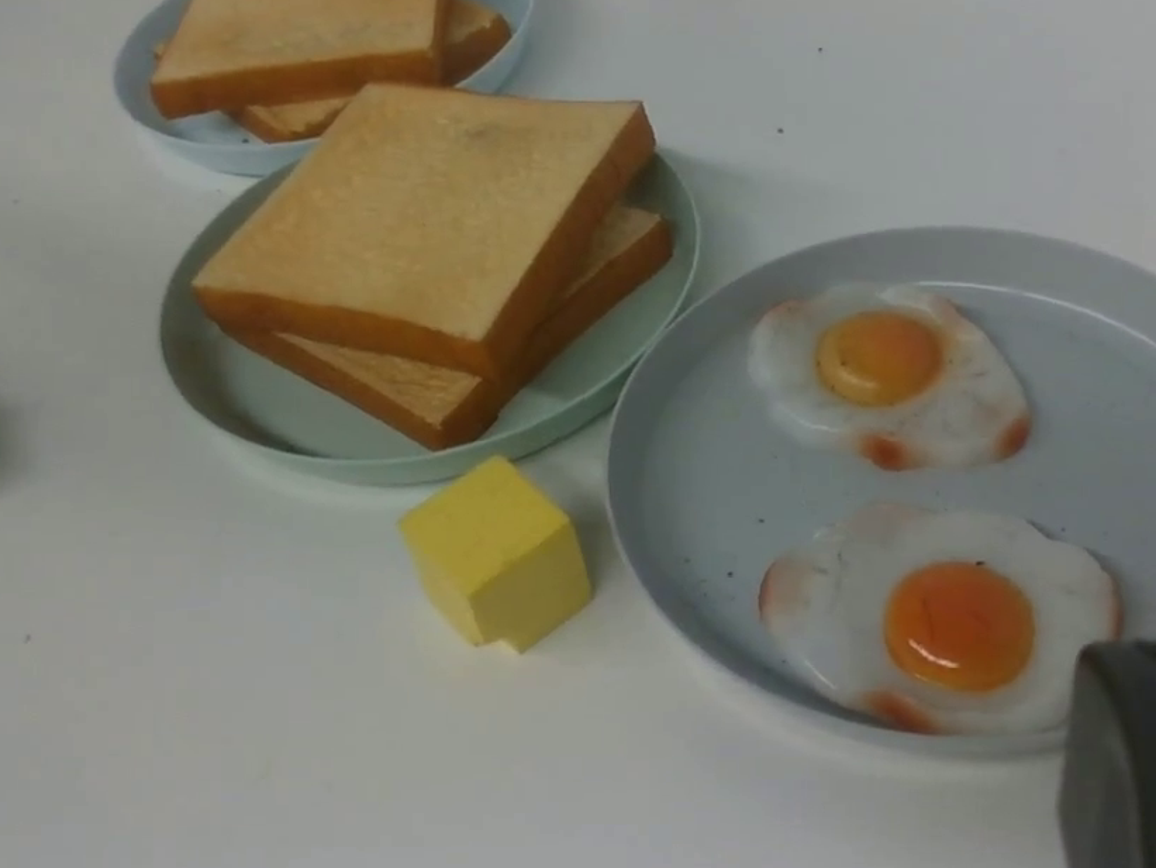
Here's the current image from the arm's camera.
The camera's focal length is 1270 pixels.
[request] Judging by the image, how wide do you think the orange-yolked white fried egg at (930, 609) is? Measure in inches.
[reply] around 3.5 inches
